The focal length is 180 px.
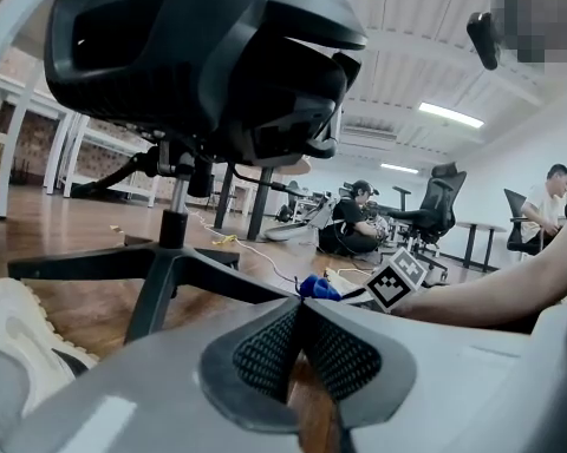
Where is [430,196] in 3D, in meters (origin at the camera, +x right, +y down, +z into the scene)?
(1.586, -0.300, 1.559)

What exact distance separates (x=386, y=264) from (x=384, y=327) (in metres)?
0.219

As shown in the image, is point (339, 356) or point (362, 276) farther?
point (362, 276)

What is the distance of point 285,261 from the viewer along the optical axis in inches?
42.02

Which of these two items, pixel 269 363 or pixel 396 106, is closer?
pixel 269 363

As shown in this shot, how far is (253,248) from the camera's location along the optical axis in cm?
121.2

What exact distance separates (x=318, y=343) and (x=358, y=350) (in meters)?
0.032

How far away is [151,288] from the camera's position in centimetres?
22.7

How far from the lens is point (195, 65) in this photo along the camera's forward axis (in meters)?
0.096

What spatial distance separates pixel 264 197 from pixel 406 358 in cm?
145.3

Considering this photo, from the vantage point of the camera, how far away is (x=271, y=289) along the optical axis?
13.90 inches

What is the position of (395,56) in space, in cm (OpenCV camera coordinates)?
(180.8, -281.3, 186.0)

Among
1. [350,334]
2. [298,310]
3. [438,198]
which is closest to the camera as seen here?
[350,334]

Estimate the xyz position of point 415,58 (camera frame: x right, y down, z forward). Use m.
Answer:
(2.119, -2.737, 1.727)

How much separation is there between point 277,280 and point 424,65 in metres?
3.890

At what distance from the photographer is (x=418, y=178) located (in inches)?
186.40

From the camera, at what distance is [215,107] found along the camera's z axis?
14.7 cm

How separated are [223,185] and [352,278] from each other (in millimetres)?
1318

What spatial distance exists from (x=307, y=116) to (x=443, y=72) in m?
3.922

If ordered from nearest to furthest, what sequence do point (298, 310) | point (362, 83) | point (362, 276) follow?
point (298, 310) → point (362, 276) → point (362, 83)

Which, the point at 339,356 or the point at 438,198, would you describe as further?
the point at 438,198

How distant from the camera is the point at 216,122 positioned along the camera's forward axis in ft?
0.539

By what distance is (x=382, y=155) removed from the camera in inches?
192.67
